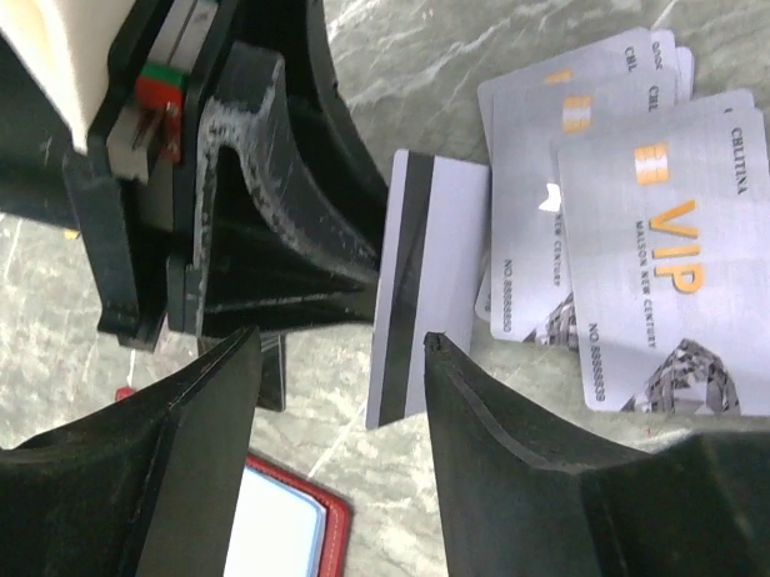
If you had to point to where the silver-grey VIP card at (686, 346) is, would you point left or right of centre? -> Right.
A stop to keep the silver-grey VIP card at (686, 346) from being shoved away by the gripper should go on which side of the silver-grey VIP card at (686, 346), left or right, in the camera's view? -> Right.
